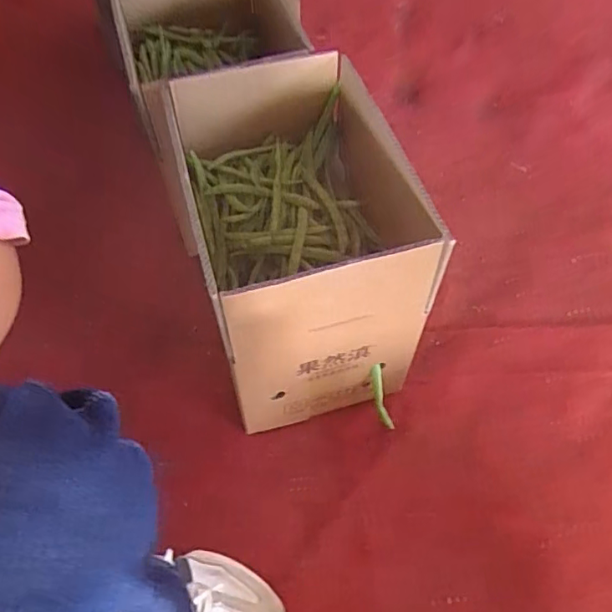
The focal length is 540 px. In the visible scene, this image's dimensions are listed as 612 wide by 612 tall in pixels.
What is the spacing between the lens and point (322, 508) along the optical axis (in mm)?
630

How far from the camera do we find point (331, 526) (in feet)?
2.029

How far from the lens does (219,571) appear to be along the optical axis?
21.83 inches

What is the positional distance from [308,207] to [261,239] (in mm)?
71

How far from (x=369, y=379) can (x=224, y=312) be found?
9.99 inches

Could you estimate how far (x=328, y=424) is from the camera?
2.231ft

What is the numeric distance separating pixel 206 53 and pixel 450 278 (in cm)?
48.9

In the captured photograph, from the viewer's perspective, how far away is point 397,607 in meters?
0.575

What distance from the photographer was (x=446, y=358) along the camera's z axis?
0.734 meters

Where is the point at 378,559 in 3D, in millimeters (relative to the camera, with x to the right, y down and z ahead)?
(80, 282, 602)

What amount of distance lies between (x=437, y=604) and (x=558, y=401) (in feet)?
0.980

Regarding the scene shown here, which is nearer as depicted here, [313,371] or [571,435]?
[313,371]

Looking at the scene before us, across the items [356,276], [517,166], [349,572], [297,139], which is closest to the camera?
[356,276]

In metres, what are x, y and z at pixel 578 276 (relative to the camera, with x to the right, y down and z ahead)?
(0.412, -0.045, 0.819)

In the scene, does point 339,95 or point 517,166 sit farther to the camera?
point 517,166

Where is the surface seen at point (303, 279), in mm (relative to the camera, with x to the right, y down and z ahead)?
(-2, -21, 440)

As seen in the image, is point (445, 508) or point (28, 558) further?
point (445, 508)

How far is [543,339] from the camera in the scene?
2.468 feet

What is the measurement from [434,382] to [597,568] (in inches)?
10.51

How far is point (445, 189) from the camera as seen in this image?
0.936 meters

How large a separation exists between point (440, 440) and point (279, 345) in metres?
0.280

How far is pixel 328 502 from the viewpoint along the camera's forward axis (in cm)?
63.4

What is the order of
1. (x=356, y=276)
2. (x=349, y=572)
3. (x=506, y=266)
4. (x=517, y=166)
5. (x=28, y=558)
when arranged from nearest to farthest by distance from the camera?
(x=28, y=558)
(x=356, y=276)
(x=349, y=572)
(x=506, y=266)
(x=517, y=166)
